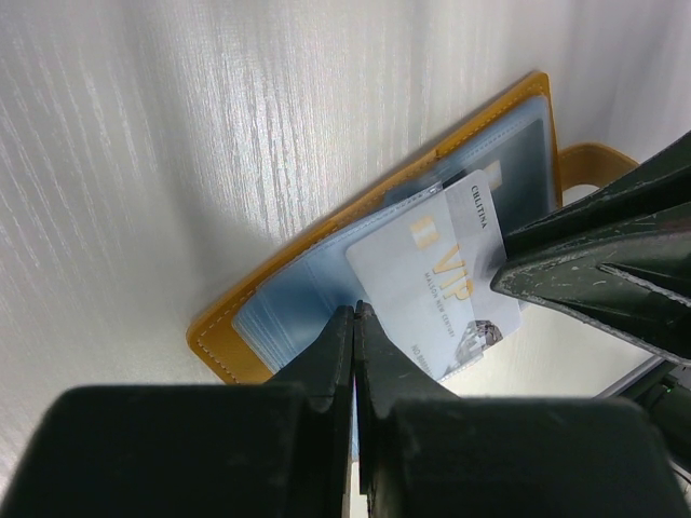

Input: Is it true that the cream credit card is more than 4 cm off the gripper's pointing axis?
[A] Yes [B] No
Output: B
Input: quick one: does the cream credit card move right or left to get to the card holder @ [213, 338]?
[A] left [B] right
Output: A
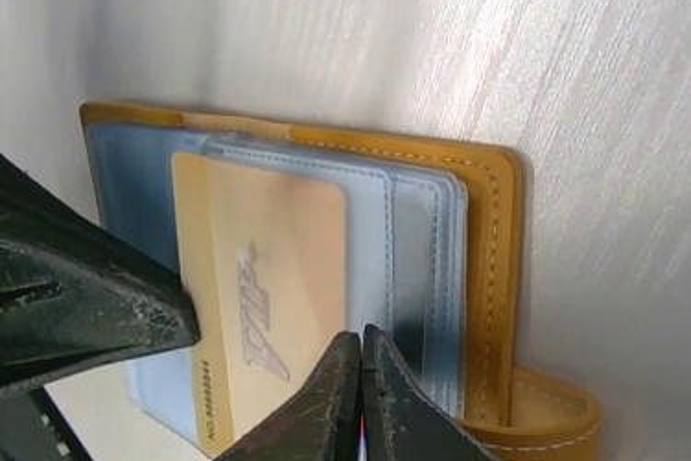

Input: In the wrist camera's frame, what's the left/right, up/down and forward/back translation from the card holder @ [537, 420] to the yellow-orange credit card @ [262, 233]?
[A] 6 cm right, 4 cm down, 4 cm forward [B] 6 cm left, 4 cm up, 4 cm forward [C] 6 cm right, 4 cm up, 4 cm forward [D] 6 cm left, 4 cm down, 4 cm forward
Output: B
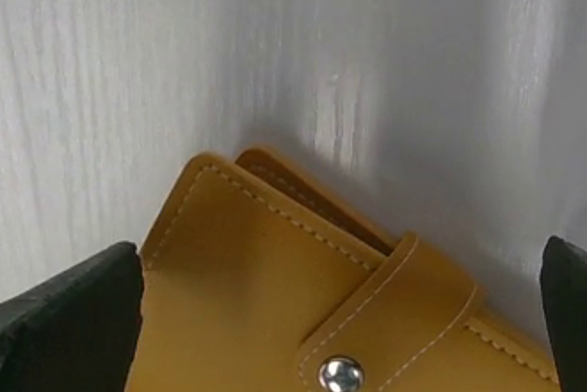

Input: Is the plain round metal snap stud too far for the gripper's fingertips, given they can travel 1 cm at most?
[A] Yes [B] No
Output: A
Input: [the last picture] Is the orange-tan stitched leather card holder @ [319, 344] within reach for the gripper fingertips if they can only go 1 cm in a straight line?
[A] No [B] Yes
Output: A
